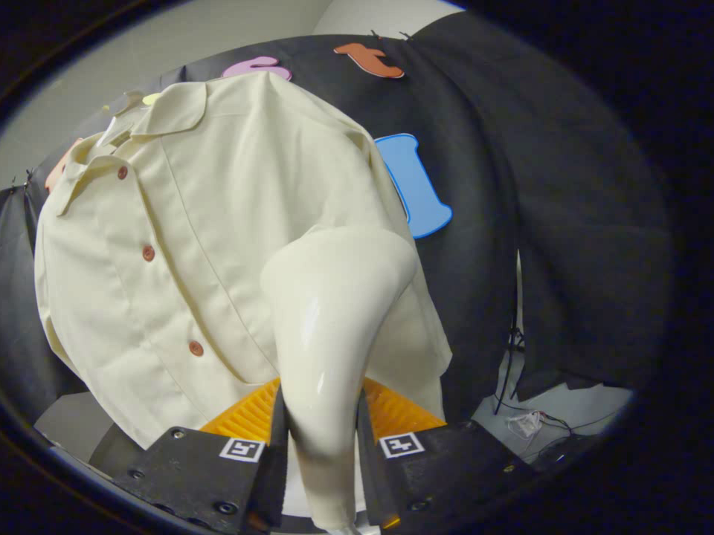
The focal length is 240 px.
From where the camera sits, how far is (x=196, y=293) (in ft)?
0.539

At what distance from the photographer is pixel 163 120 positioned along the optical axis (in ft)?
0.489

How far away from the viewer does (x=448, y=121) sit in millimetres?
568

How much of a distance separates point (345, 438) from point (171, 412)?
7.48 inches

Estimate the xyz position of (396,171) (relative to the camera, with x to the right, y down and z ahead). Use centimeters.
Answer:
(10.4, -26.9, 55.1)

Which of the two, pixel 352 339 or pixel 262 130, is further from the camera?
pixel 262 130

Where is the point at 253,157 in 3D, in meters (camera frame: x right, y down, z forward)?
(-0.093, -0.122, 0.195)

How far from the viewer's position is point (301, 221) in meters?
0.207

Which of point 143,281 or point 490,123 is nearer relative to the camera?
point 143,281

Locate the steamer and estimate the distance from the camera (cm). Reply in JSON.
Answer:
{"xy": [329, 334], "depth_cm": 10.7}

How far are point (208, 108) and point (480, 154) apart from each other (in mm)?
689

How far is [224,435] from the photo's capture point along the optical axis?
0.057 meters

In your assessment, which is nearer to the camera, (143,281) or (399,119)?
(143,281)

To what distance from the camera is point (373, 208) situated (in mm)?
224

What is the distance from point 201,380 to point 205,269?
111 millimetres

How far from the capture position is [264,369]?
0.172m

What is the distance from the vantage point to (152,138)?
14.9 centimetres

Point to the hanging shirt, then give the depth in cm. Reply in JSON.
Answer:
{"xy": [176, 245], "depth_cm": 16.3}

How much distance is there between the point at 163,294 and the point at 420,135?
0.710 metres
